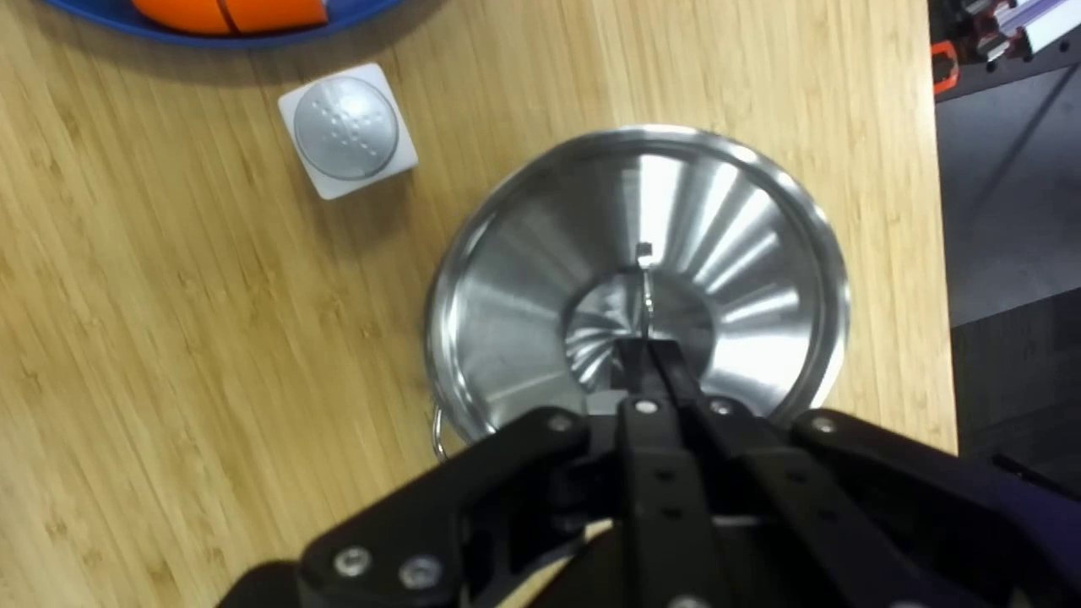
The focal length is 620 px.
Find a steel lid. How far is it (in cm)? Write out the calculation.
Location: (540, 262)
Edges: (430, 291), (842, 264)
Size in the image = sqrt((842 - 430)**2 + (291 - 264)**2) = 413 px
Actual size ~ 11.6 cm
Distance = focal length * actual size / size in the image = 620 * 11.6 / 413 = 17.4 cm
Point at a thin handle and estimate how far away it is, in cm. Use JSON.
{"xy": [647, 290], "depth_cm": 17.5}
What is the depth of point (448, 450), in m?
0.290
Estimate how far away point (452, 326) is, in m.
0.180
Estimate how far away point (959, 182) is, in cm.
40.5
